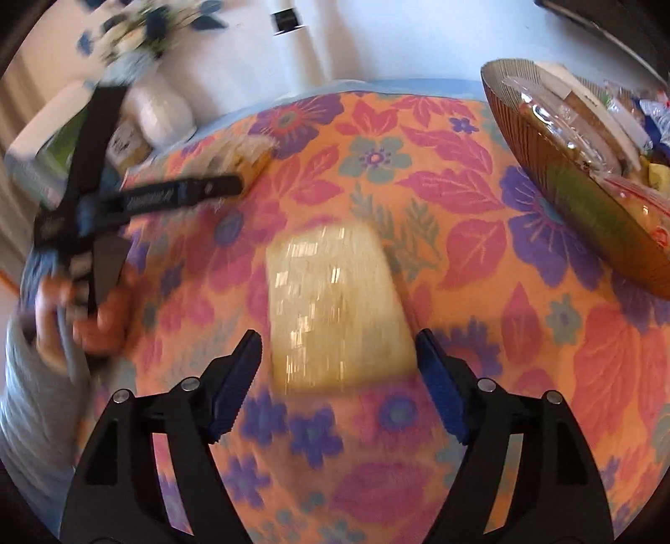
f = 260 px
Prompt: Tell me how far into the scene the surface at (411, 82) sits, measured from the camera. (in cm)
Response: 26.3

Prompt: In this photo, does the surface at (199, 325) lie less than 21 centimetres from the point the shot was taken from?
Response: yes

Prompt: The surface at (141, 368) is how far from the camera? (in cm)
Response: 13.5

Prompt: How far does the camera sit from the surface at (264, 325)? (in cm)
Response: 13.1

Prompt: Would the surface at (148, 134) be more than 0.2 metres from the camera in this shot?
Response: yes

